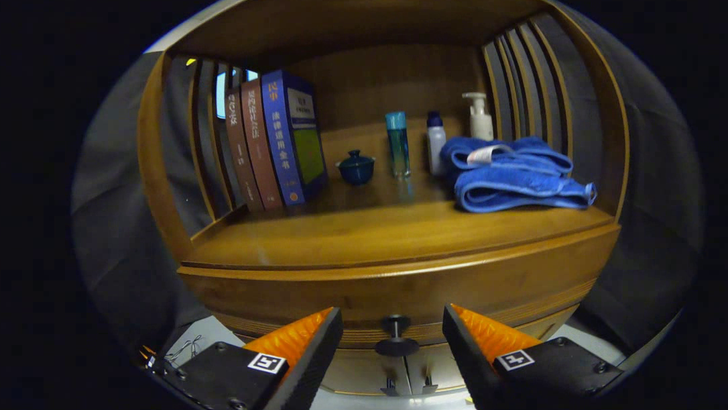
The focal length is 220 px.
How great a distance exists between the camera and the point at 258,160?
347mm

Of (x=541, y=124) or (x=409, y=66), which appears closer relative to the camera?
(x=541, y=124)

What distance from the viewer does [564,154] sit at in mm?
206

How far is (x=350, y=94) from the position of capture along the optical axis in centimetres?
45.3

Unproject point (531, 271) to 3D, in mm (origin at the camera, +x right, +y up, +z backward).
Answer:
(141, -63, -137)

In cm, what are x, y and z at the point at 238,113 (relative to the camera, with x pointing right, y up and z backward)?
(-22.7, 18.7, -31.0)

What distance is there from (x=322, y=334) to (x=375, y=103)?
500 millimetres

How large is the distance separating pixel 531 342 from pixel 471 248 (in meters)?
0.10

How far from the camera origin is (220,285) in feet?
0.60

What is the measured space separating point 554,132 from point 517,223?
0.684 feet

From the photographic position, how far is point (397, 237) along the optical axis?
0.19 m

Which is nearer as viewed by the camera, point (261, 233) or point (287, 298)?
point (287, 298)

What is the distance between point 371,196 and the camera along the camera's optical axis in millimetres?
330

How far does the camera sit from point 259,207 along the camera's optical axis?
37.8 centimetres

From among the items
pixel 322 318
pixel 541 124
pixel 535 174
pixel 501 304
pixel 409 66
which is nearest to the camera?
pixel 322 318

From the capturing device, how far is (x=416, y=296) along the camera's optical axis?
0.507 ft

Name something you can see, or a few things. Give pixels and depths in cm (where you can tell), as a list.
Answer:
- little dark blue lidded cup [356,167]: 39.2 cm
- wooden bench [387,237]: 19.8 cm
- white pump bottle [479,117]: 35.6 cm
- tall clear teal bottle [397,143]
- small dark round knob [395,335]
- blue cap [434,119]: 36.6 cm

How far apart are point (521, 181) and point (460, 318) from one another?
173 millimetres
